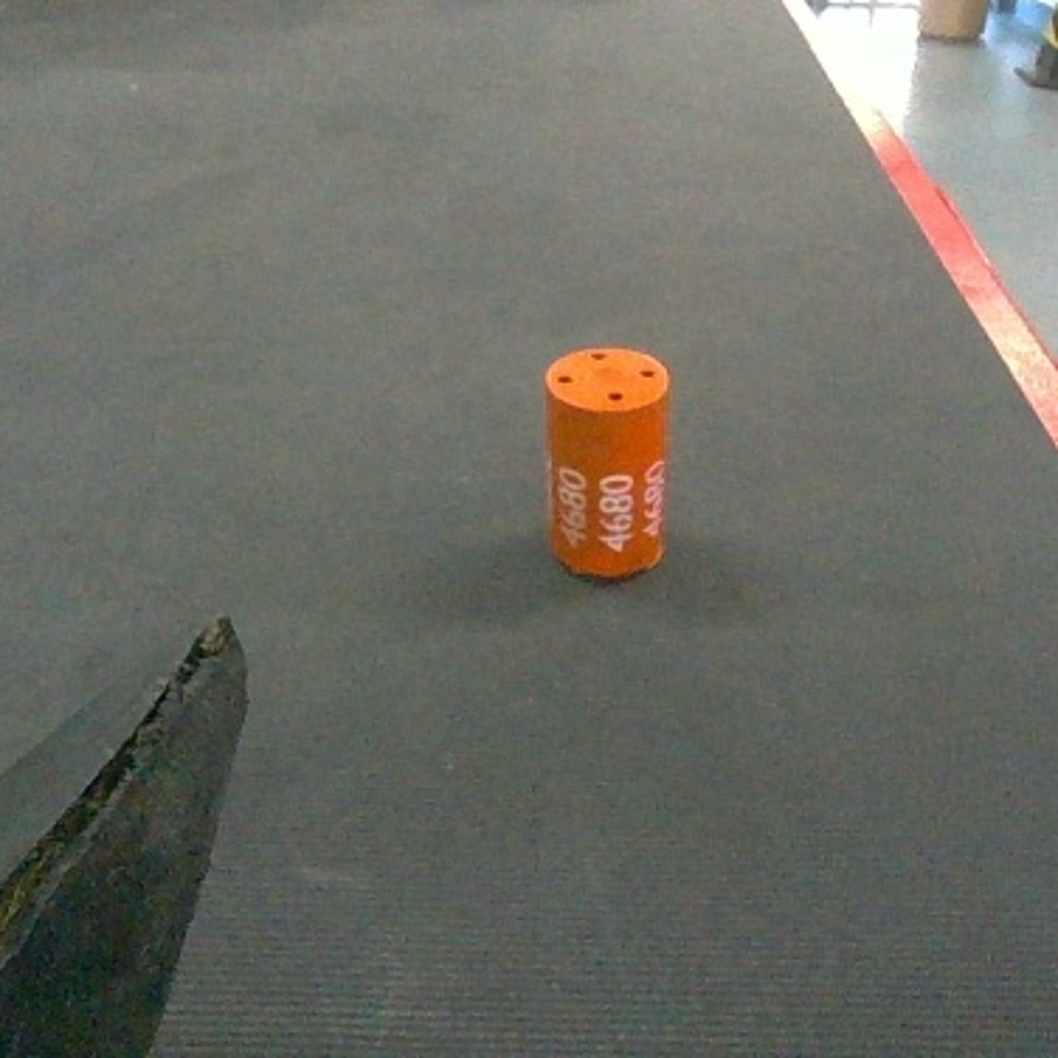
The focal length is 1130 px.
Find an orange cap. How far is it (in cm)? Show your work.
Pixel: (609, 395)
Endpoints: (607, 347), (607, 578)
Apparent span = 578 − 347 = 231 px
Physical span ≈ 8.7 cm
Depth = focal length × physical span ÷ apparent span = 1130 × 8.7 ÷ 231 = 42.6 cm
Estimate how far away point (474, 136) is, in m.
0.918
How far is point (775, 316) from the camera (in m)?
0.645
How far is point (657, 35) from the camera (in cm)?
120.8
